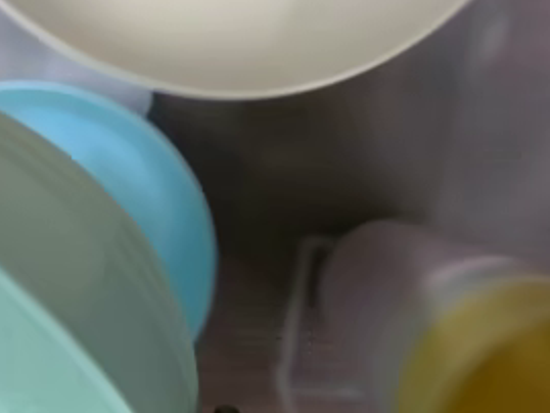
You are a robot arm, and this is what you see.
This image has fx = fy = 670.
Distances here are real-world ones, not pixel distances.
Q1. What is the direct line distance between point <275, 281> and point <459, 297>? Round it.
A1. Approximately 11 cm

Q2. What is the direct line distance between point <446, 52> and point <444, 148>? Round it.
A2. Approximately 4 cm

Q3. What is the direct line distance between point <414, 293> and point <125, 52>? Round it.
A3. Approximately 12 cm

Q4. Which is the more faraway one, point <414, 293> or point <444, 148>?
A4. Point <444, 148>

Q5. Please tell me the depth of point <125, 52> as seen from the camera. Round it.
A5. Approximately 21 cm

